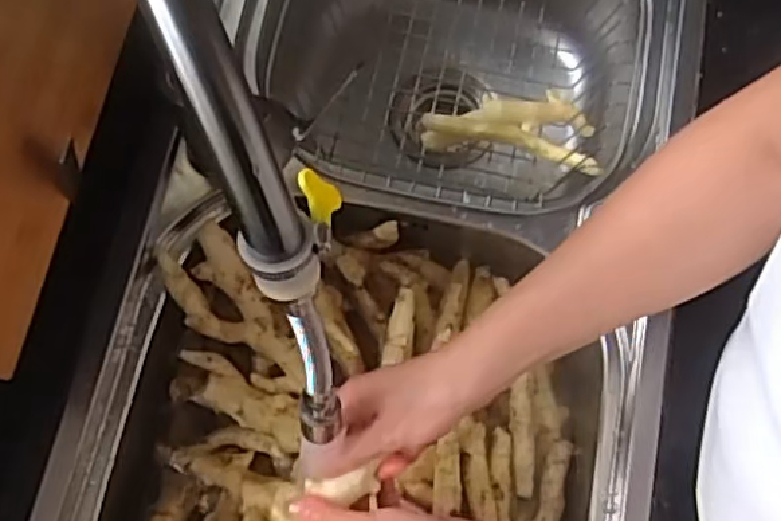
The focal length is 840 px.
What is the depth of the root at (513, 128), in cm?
76.1
